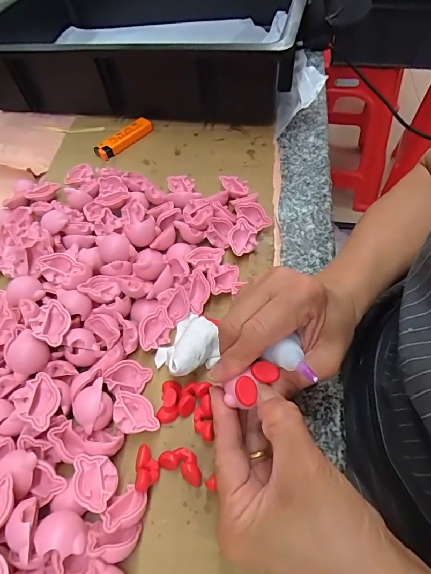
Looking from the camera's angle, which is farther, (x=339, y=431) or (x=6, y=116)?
(x=6, y=116)

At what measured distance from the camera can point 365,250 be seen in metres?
0.32

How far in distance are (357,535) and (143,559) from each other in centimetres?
13.3

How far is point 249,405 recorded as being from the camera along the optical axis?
0.22 metres

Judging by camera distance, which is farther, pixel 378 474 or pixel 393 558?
pixel 378 474

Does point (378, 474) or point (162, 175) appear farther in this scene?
point (162, 175)

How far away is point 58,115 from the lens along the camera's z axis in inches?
20.33

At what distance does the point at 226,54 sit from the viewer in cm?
39.7

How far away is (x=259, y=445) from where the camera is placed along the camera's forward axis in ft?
0.79

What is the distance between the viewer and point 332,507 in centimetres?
17.9

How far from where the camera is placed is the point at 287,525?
0.18 meters

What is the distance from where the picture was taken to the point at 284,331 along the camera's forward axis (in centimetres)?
22.4

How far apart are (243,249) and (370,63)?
1.06 metres

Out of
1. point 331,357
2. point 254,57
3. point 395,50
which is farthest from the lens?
point 395,50

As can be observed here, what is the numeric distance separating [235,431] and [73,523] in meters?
0.11

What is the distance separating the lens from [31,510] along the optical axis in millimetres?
219

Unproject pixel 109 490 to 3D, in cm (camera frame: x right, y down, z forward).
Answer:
(-6.7, 12.8, 23.2)

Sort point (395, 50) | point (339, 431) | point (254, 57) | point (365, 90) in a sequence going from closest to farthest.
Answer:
point (339, 431), point (254, 57), point (395, 50), point (365, 90)

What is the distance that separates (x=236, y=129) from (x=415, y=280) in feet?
1.03

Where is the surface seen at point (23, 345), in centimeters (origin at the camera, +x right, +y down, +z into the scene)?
(-14.1, 4.3, 27.1)

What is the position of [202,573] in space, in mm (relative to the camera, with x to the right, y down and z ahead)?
(-8, 174, 224)

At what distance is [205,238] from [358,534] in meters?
0.26

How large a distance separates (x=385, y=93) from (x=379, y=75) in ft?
0.23
